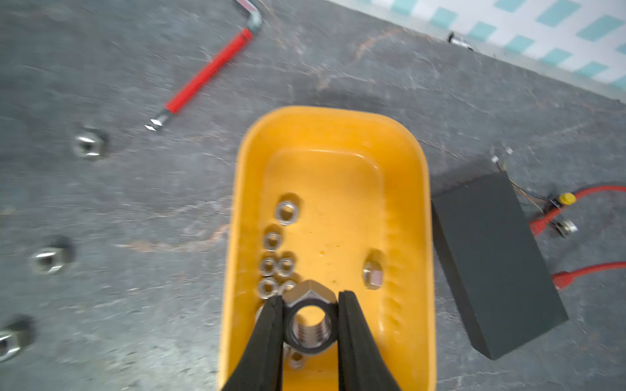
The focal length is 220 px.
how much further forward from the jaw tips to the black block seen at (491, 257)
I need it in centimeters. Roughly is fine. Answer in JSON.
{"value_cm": 12}
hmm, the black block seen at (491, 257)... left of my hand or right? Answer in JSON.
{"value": "right"}
